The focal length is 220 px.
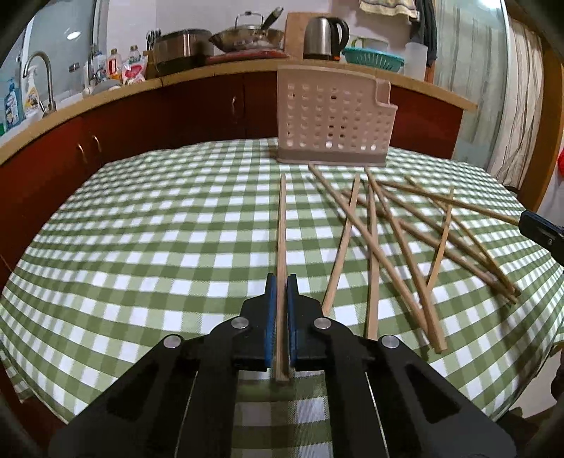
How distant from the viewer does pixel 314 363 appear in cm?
6.3

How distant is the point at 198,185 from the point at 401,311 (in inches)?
10.27

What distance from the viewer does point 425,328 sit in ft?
0.355

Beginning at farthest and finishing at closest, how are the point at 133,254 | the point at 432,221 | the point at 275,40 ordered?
the point at 275,40
the point at 432,221
the point at 133,254

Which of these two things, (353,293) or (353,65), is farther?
(353,65)

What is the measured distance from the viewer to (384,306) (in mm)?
135

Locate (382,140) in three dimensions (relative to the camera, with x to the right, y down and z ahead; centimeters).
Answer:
(15.6, -13.6, 29.6)

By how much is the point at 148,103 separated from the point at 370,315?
0.897m

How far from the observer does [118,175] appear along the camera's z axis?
1.025 feet

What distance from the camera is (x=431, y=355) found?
0.331 ft

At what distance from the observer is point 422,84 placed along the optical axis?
0.434 metres

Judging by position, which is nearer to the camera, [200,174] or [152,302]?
[152,302]

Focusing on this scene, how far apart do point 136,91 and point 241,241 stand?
738mm

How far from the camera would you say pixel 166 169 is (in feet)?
1.019

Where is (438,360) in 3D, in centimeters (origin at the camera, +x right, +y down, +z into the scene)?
(10.5, 8.9, 9.7)

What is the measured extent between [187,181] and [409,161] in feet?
1.297

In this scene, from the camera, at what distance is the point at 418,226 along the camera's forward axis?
0.207 meters
